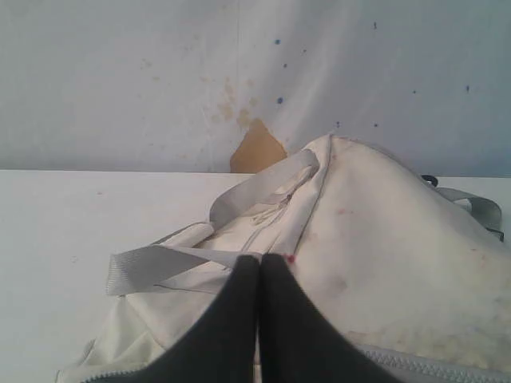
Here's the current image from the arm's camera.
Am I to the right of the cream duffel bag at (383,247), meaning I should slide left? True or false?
false

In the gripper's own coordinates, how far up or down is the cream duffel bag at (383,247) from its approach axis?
down 12.0 centimeters

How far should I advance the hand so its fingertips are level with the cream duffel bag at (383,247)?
21.8 centimeters

